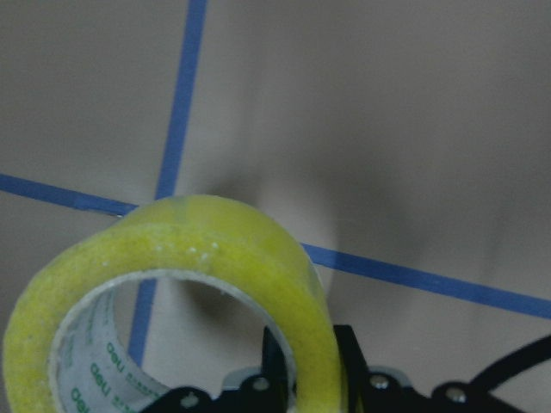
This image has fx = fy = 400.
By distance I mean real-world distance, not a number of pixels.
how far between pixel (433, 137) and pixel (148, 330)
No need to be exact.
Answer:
About 8 in.
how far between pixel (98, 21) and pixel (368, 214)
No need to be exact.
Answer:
About 7 in.
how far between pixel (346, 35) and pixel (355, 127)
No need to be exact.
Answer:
About 2 in.
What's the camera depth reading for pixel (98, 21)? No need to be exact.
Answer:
About 8 in.
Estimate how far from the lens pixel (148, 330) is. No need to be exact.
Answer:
About 9 in.
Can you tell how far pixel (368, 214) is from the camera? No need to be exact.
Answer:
About 8 in.
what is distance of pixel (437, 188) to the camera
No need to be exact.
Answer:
About 8 in.
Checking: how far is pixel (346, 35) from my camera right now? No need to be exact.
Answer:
About 8 in.
